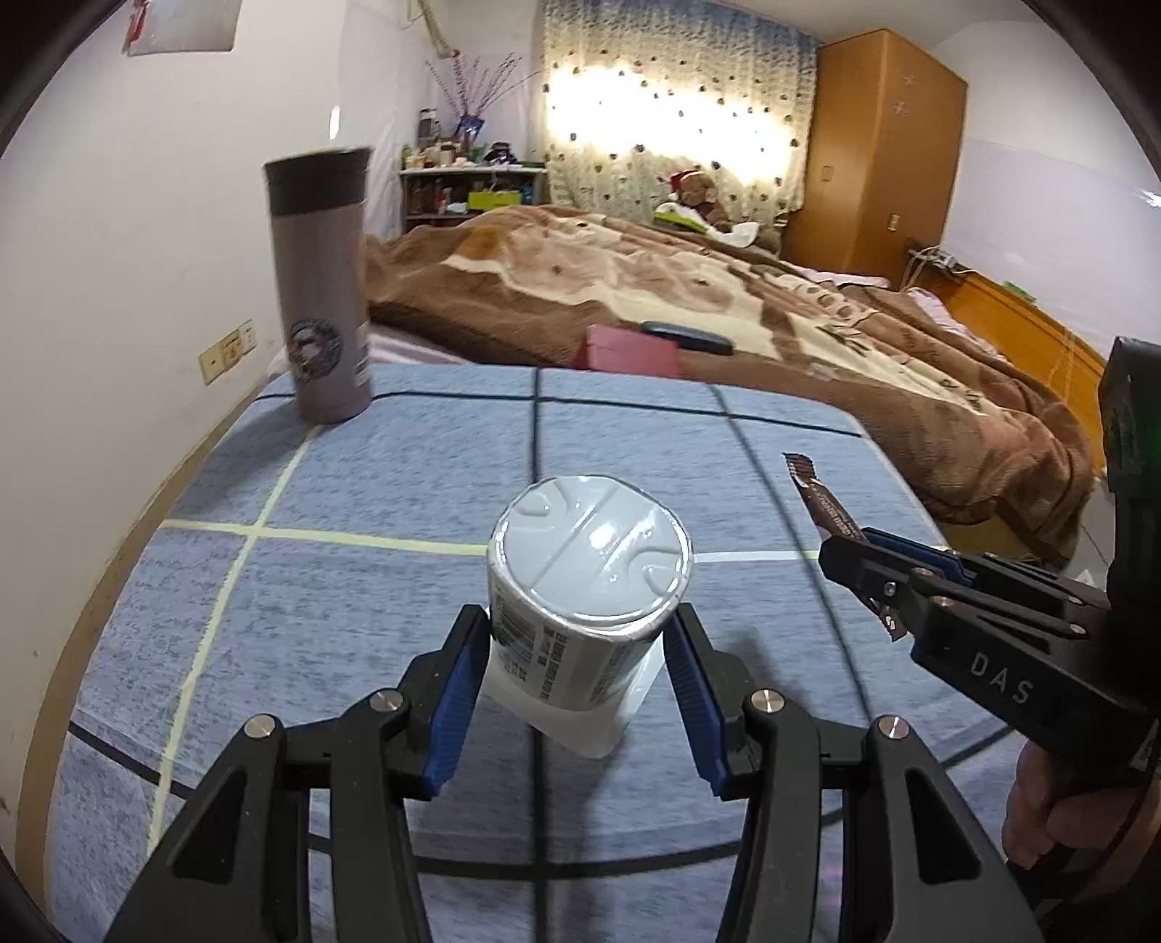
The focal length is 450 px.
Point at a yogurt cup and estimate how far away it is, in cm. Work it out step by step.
Pixel: (588, 580)
Opposite edges: (490, 540), (659, 635)
Apparent span = sqrt((659 - 490)^2 + (635 - 540)^2) = 194 px
True span: about 4.2 cm
Depth = focal length * true span / apparent span = 450 * 4.2 / 194 = 9.7 cm
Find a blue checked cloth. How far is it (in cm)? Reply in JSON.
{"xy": [407, 464], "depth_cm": 27.0}
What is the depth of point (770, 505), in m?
0.28
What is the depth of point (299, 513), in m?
0.23
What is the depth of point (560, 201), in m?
2.03
